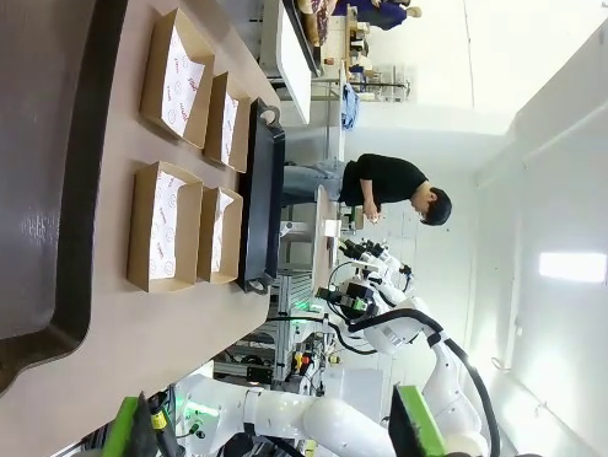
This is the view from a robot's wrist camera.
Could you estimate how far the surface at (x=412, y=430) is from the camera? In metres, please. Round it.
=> 0.11
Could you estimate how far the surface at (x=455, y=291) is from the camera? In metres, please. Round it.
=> 4.78
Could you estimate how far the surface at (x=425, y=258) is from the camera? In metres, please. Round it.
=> 4.83
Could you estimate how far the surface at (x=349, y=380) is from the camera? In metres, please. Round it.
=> 2.64
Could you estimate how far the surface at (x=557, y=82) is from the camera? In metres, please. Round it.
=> 3.03
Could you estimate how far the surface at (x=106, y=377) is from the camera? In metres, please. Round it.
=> 0.41
